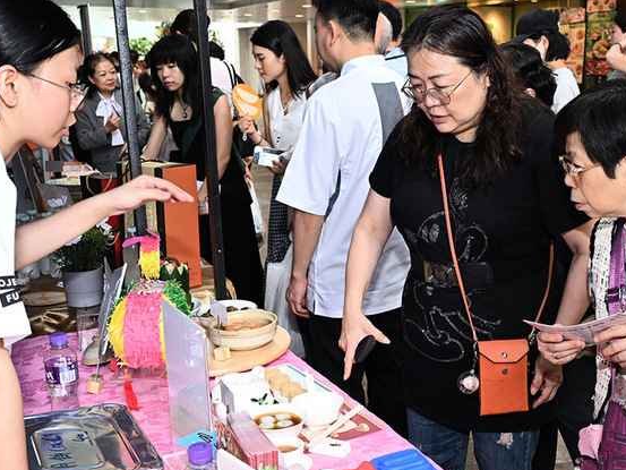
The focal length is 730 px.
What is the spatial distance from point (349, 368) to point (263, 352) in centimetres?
25

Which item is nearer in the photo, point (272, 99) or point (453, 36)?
point (453, 36)

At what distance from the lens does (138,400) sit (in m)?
1.67

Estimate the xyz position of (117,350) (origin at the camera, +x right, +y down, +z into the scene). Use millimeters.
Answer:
(-459, 270, 1694)

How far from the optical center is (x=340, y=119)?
2296 millimetres

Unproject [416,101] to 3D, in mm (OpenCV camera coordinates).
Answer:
(228, -297, 1650)

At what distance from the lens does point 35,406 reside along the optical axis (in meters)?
1.64

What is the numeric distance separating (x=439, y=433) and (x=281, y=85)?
2.13 meters

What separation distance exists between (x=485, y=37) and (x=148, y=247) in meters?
0.91

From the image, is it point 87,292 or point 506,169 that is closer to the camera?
point 506,169

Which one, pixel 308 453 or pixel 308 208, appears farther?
pixel 308 208

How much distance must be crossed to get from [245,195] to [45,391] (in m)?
1.95

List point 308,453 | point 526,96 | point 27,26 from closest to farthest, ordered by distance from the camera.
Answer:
point 27,26 < point 308,453 < point 526,96

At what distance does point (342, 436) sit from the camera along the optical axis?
1493 mm

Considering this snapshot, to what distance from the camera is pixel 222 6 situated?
49.5ft

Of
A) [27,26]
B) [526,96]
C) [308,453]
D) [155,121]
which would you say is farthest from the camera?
[155,121]

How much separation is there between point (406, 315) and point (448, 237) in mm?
249

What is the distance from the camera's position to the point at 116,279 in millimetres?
1842

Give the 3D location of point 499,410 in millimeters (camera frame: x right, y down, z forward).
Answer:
(415, 391, 1649)

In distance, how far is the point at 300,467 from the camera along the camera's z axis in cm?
129

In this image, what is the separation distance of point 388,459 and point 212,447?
37 centimetres

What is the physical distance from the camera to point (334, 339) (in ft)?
8.18

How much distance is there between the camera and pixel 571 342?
1435 millimetres
